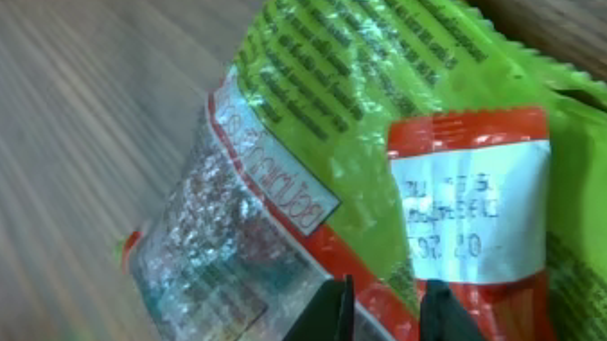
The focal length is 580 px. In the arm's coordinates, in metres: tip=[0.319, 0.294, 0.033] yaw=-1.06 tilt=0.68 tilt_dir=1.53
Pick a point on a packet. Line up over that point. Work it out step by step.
Packet: pixel (469, 157)
Going straight down, the gripper lands at: (452, 263)
Offset right in the image ≈ 0.001 m
Offset up in the image ≈ 0.021 m
Image right, in the arm's axes = (cos(yaw), sin(yaw)) = (cos(-1.06), sin(-1.06)) = (0.489, -0.872)
Image up, in the arm's axes = (-sin(yaw), cos(yaw)) = (0.872, 0.489)
Move = offset right × image right + offset up × image up = 0.001 × (0.489, -0.872) + 0.021 × (0.872, 0.489) = (0.019, 0.009) m
Goal = tip + move = (0.319, 0.294) + (0.019, 0.009) = (0.338, 0.303) m
Distance to move = √(0.019² + 0.009²) = 0.021 m
Lined up to begin with (within 0.02 m)? 0.021 ≥ 0.02, so no
